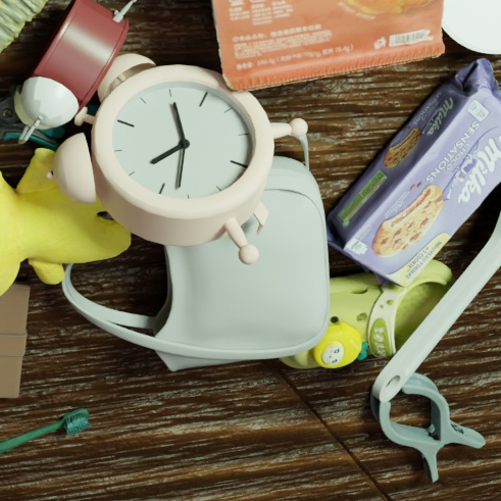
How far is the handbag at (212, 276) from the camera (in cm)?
78.8
